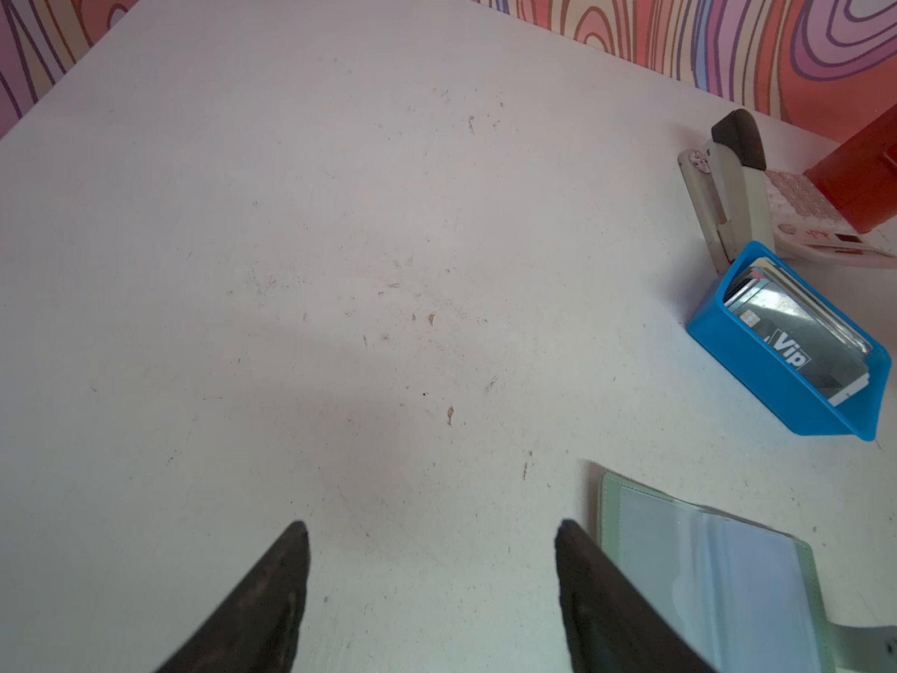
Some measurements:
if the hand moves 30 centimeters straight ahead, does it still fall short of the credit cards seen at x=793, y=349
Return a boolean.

false

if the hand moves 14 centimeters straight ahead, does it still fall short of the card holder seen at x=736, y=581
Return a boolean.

false

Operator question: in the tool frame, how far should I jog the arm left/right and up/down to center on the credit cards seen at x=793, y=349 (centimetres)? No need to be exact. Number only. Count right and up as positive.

+29, -6

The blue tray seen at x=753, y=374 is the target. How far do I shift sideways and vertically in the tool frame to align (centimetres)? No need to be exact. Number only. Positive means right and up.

+25, -7

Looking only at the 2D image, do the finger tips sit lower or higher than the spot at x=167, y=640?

higher

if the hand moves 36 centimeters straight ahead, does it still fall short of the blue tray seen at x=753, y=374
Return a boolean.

false

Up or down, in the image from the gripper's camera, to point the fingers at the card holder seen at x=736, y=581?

down

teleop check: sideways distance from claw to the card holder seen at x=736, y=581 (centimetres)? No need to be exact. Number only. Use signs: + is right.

+19

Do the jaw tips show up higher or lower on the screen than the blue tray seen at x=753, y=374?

lower

